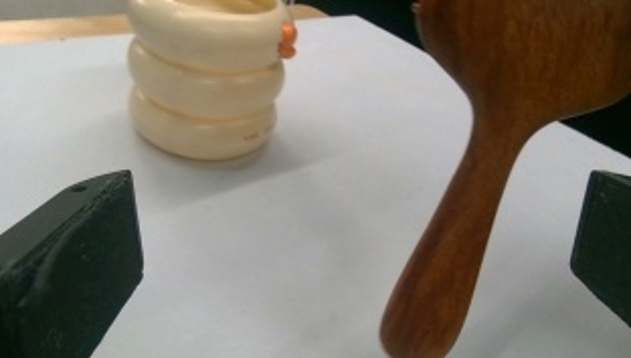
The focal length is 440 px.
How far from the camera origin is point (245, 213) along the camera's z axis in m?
0.268

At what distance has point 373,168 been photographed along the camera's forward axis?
33.7cm

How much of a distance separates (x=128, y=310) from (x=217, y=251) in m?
0.055

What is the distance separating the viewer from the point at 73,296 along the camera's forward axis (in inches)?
2.67

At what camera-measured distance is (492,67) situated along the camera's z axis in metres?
0.131

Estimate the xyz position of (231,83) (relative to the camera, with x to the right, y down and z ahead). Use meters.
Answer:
(-0.051, -0.057, 0.263)

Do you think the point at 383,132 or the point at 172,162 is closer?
the point at 172,162

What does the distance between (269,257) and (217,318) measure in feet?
0.158

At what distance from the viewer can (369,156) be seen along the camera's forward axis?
350 mm

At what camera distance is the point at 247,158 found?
0.311 meters

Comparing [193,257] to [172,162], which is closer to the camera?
[193,257]

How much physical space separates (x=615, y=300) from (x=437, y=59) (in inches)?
3.22

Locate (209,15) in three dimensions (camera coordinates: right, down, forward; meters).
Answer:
(-0.059, -0.090, 0.241)

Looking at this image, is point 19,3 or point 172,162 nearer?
point 172,162

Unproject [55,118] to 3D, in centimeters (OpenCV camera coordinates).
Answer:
(-18.0, -4.2, 29.9)

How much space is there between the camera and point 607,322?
0.851 feet

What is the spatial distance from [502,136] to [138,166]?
0.222 metres

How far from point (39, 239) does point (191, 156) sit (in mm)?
231

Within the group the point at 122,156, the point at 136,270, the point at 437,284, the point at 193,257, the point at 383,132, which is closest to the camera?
the point at 136,270

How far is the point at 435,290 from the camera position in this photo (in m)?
0.153

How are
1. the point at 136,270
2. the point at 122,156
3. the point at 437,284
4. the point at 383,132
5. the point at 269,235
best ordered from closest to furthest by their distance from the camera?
the point at 136,270
the point at 437,284
the point at 269,235
the point at 122,156
the point at 383,132

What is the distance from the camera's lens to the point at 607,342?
0.248 metres

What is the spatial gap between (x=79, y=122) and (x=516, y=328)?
30.6 cm
